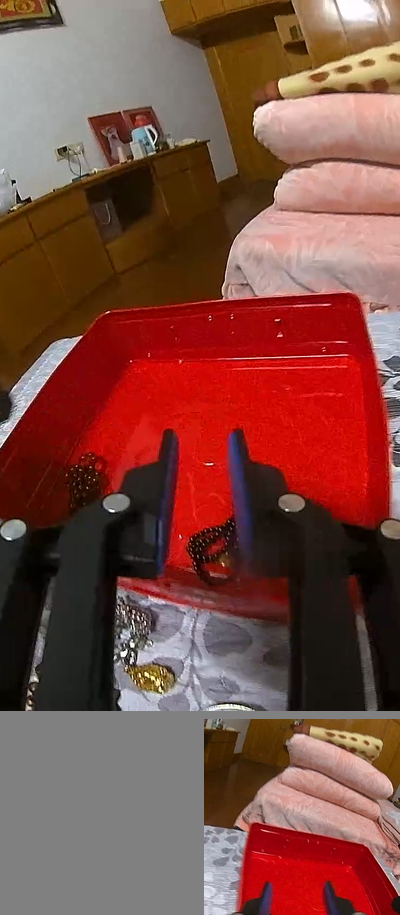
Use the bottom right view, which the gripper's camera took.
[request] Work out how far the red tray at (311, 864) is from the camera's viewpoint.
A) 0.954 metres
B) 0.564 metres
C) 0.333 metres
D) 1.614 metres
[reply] C
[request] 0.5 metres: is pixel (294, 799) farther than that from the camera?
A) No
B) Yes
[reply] B
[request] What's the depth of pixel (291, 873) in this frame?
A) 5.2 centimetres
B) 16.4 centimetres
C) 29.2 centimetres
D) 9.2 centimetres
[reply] C
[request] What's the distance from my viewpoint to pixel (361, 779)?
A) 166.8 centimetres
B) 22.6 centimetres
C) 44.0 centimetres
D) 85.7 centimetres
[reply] D
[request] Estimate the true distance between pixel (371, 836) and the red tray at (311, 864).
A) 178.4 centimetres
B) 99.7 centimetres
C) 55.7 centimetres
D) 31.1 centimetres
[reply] C
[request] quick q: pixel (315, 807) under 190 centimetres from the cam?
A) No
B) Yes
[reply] B
